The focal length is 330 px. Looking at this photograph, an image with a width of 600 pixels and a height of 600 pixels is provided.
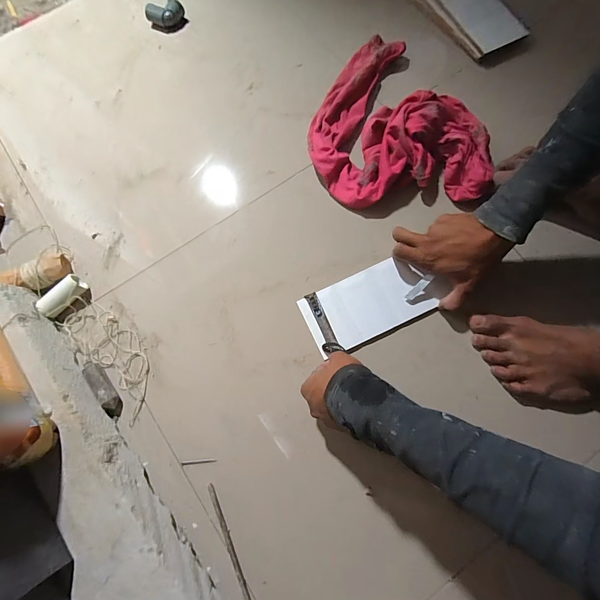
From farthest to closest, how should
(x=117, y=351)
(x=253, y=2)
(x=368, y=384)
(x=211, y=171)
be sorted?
(x=253, y=2) > (x=211, y=171) > (x=117, y=351) > (x=368, y=384)

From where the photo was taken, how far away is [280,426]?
1.539 feet

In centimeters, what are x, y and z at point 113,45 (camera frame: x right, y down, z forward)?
(-34.9, -47.5, 61.7)

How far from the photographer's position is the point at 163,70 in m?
0.602

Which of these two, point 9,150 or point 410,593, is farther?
point 9,150

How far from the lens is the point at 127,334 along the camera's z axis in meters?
0.502

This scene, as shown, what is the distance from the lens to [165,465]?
1.493 feet

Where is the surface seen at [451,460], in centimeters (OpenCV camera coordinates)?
(13.0, 13.8, 28.4)

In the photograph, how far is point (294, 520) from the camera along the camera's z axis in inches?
17.48

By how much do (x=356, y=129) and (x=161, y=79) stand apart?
36.4 centimetres

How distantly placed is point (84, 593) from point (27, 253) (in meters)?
0.477

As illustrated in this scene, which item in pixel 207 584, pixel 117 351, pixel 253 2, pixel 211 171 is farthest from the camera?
pixel 253 2

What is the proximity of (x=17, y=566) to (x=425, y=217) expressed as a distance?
0.649m

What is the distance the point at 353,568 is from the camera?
43.3cm

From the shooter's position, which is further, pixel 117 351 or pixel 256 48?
pixel 256 48

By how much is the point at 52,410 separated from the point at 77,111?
1.699 feet

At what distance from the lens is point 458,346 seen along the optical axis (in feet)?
1.619

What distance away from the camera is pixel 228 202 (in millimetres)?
552

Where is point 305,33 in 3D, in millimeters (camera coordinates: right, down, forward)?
(11, -501, 622)

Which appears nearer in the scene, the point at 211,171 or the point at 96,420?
the point at 96,420

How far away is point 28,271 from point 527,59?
2.966 feet

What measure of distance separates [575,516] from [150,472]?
1.522 feet

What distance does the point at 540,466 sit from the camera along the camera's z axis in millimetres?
266
